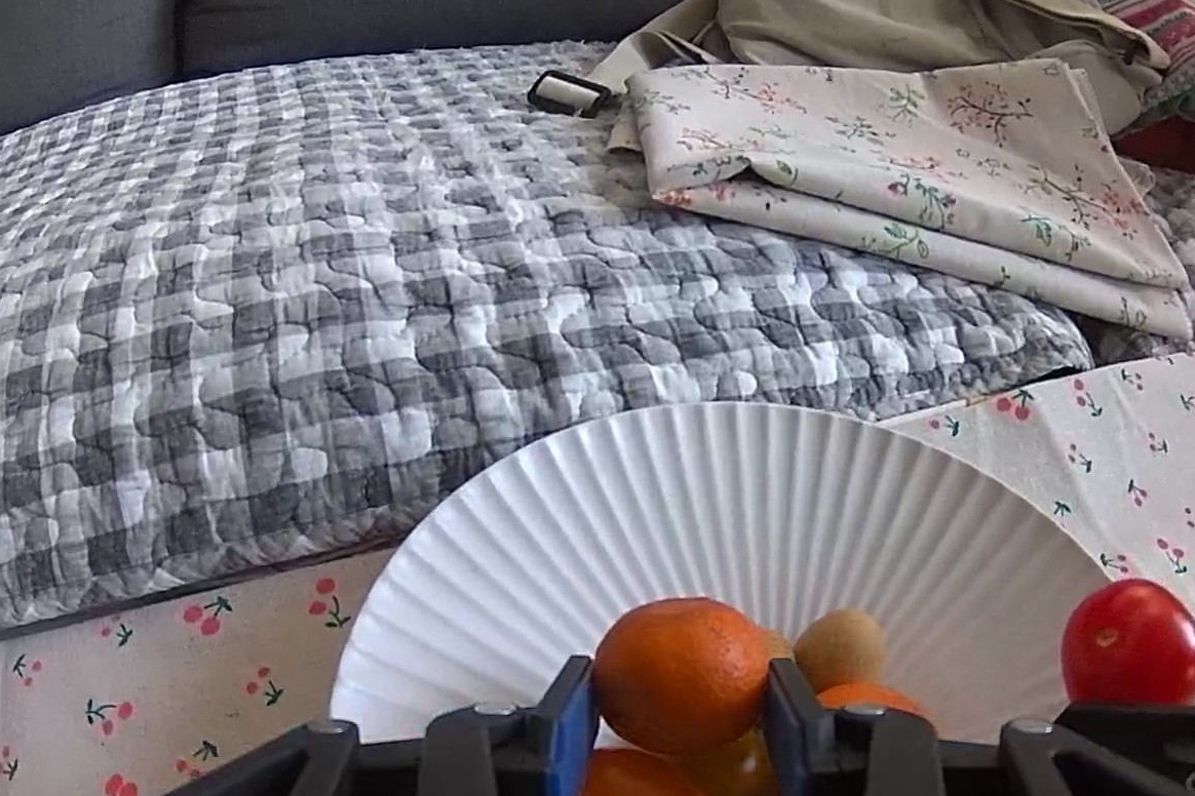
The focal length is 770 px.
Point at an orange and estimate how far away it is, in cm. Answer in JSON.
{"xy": [678, 677], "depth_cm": 13.9}
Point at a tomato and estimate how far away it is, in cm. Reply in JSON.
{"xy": [1133, 645], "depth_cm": 14.1}
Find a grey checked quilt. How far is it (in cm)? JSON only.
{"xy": [187, 334], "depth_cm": 21.9}
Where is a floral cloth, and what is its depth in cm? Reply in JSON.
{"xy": [986, 172], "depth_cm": 39.8}
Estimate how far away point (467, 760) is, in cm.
8.8
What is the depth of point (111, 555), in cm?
19.6
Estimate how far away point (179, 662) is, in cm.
19.5
